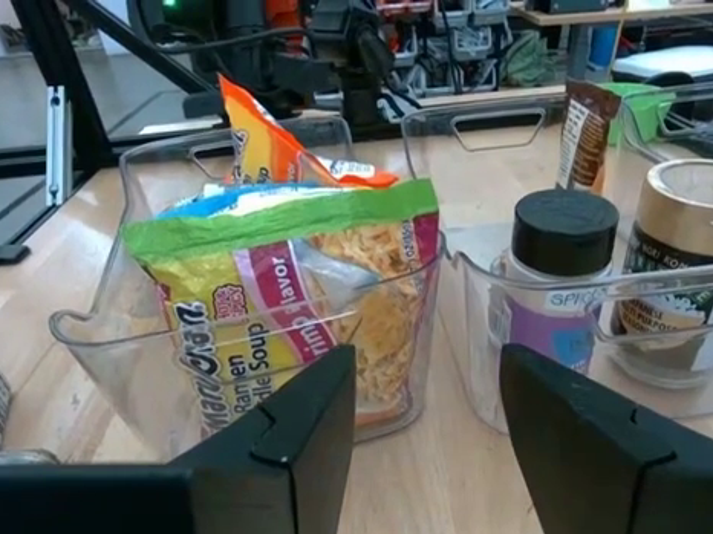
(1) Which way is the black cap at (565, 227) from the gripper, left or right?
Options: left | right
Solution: right
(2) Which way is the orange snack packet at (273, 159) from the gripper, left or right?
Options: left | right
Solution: left
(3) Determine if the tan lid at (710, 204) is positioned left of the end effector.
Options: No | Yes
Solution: No
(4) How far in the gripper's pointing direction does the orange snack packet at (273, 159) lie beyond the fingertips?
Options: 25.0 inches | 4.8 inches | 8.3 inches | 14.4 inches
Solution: 8.3 inches
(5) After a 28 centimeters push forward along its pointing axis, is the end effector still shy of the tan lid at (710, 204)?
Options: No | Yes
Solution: No
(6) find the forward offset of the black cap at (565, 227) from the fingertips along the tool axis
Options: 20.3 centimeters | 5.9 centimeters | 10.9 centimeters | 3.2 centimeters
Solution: 10.9 centimeters
